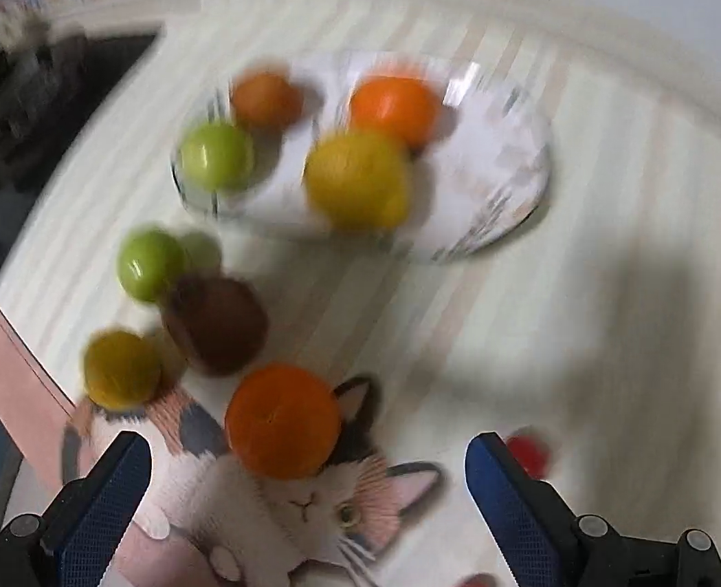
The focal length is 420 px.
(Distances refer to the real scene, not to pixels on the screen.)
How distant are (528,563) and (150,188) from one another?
0.367m

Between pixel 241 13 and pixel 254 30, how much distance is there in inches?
2.01

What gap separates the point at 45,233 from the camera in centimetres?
35.0

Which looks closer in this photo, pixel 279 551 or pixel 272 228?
pixel 279 551

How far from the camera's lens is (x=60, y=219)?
0.350 metres

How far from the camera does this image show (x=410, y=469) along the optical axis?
22.1 centimetres

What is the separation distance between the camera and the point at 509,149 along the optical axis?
25.5 cm

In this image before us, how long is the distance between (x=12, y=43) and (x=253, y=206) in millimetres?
1062

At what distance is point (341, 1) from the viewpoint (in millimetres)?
358

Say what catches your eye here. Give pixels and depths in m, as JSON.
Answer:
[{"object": "orange", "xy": [284, 422], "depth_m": 0.196}, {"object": "dark brown fruit", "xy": [215, 324], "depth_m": 0.213}, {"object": "yellow fruit", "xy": [358, 179], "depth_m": 0.217}, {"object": "oval patterned plate", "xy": [509, 183], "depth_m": 0.248}, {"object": "loose green apple", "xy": [150, 263], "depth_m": 0.245}]

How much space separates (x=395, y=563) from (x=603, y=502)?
12.5 centimetres

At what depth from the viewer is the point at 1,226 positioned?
37.7 cm

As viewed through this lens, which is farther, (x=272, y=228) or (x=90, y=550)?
(x=272, y=228)

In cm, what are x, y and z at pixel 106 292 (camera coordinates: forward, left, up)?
(30.5, 20.7, 0.4)

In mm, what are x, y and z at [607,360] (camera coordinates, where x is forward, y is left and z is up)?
(217, -146, -36)

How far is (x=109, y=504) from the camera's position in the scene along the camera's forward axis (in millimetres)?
75

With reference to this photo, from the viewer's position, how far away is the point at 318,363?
0.822 ft
